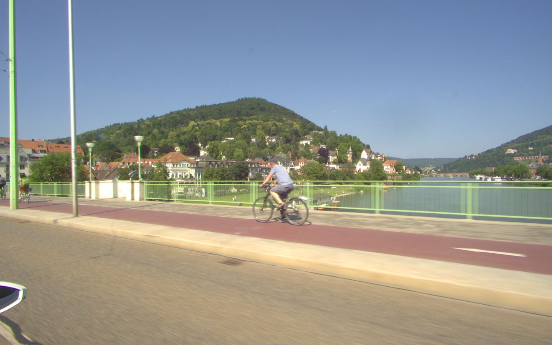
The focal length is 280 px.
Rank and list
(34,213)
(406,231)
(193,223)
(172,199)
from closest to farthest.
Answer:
(406,231), (193,223), (34,213), (172,199)

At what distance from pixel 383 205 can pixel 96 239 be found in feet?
27.1

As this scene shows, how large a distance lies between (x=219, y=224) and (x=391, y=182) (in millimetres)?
5451

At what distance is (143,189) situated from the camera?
51.8 feet

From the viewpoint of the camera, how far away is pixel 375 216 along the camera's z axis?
29.1 ft

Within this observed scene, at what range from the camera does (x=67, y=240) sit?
23.6 ft

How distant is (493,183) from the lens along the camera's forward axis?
7591 mm

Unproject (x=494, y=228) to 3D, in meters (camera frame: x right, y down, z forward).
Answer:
(5.24, 1.18, 6.79)

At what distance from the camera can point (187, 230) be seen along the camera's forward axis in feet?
23.6

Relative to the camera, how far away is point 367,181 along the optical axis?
30.5 ft

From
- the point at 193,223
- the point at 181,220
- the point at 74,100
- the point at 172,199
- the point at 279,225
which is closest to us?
the point at 279,225

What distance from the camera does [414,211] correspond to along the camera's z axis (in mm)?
8566

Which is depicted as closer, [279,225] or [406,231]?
[406,231]

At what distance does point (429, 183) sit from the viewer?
27.2ft

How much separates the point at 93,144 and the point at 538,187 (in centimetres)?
2201

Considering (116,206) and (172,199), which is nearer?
(116,206)

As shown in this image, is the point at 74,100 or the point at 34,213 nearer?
the point at 74,100

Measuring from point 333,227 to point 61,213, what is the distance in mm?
10326

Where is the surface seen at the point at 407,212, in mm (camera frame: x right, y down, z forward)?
(4056, 1014, 8720)

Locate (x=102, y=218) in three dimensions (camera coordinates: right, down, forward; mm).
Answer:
(-5787, 1311, 9378)

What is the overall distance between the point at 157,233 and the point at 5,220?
8148 millimetres

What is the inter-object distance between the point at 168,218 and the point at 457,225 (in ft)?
27.6

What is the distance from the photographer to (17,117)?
1331 cm
